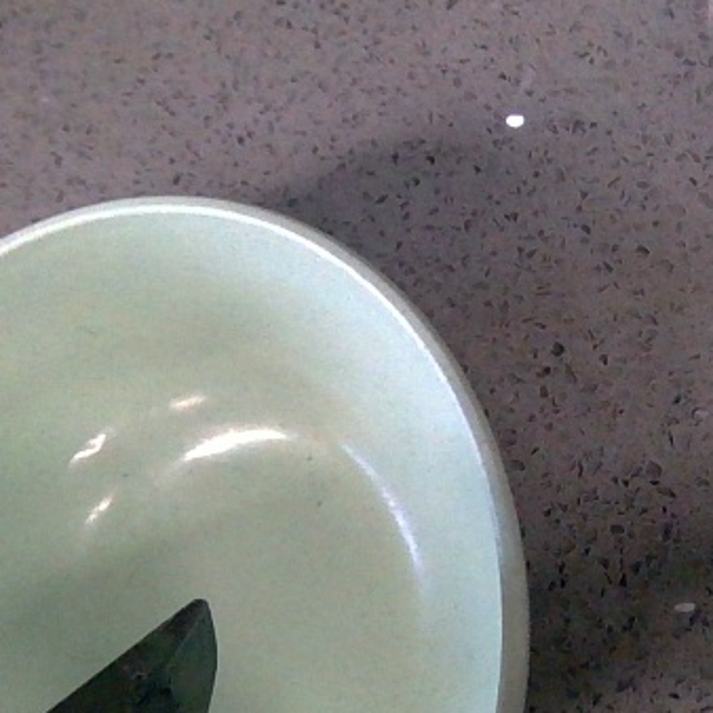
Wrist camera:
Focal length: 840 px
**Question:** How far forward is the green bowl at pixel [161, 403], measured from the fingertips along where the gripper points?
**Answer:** 6.2 cm

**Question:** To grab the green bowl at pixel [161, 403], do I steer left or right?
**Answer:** left

